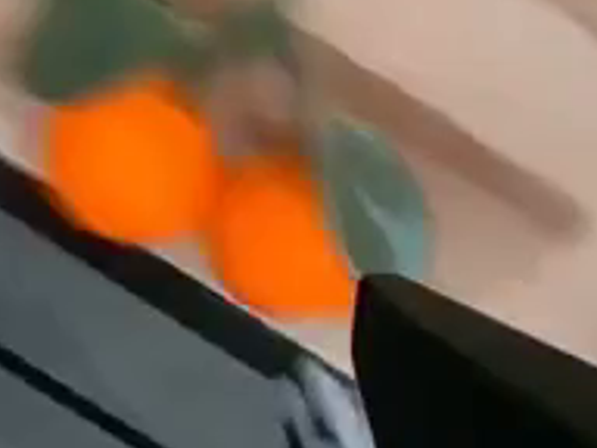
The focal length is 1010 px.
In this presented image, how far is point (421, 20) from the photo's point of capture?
0.748 feet

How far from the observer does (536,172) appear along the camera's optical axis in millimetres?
249

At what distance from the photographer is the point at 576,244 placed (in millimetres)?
260

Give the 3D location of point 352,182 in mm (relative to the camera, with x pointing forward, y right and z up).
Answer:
(233, 11, 10)

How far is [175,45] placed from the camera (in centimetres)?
24.8

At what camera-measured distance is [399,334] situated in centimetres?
9.9

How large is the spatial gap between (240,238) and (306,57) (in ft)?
0.15

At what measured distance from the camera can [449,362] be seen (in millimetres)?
91

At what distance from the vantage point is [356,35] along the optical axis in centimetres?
23.4

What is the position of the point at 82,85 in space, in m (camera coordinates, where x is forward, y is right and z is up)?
(0.257, -0.056, 0.036)

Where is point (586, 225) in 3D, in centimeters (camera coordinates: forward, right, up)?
(25.5, 6.3, 0.0)

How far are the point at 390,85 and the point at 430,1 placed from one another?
24 millimetres

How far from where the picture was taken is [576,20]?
0.22m

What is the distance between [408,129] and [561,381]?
0.17 meters

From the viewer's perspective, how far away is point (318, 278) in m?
0.24
